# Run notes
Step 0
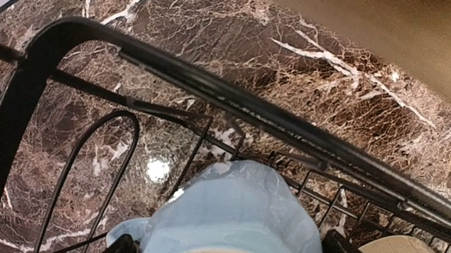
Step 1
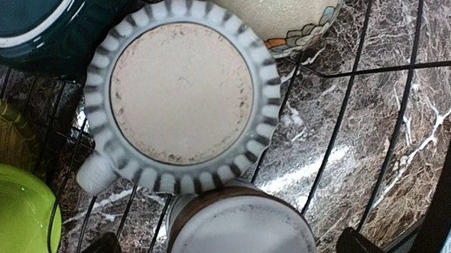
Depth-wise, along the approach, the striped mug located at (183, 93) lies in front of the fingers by 3.3cm.
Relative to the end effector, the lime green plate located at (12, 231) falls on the left.
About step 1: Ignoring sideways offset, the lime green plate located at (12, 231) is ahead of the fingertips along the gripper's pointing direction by 2.1cm.
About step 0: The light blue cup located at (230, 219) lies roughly 2.7cm from the fingertips.
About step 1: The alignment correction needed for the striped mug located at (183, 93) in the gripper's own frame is 1.9cm left and 5.1cm up.
